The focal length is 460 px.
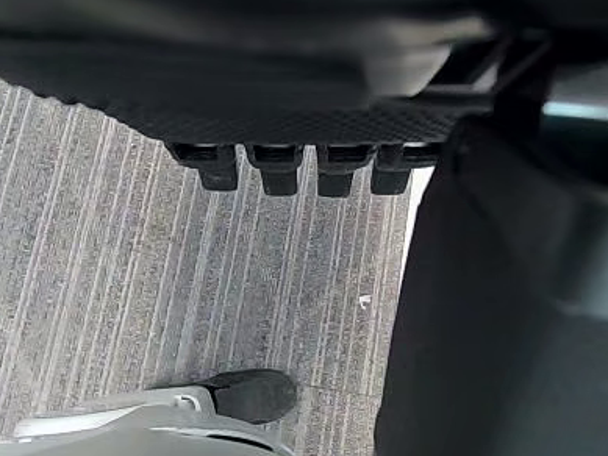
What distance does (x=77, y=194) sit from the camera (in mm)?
609

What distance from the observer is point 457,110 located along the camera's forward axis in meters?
0.064

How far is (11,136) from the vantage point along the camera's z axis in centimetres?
61.5

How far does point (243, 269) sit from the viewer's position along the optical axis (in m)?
0.616

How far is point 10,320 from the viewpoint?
1.837 feet

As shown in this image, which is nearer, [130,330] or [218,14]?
[218,14]

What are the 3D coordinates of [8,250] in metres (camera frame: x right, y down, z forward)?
(-0.366, 0.029, 0.579)

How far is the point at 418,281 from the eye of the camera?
0.064 metres

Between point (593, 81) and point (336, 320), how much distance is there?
58.8 centimetres

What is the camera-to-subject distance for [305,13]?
0.048 metres

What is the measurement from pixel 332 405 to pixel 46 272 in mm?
400

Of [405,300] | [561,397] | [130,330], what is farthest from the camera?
[130,330]

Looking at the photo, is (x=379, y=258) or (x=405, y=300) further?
(x=379, y=258)

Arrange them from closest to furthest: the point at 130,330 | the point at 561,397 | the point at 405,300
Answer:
the point at 561,397 < the point at 405,300 < the point at 130,330

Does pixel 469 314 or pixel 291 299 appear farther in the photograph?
pixel 291 299

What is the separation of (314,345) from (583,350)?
584 millimetres

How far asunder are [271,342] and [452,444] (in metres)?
0.566

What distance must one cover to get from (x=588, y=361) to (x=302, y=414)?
23.21 inches

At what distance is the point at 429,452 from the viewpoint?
0.055m

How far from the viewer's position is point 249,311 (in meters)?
0.604

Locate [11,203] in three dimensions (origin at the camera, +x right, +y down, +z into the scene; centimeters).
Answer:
(-36.8, -3.0, 59.4)

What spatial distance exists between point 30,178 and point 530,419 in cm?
67.8

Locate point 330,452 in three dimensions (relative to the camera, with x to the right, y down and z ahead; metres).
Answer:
(0.035, 0.288, 0.578)
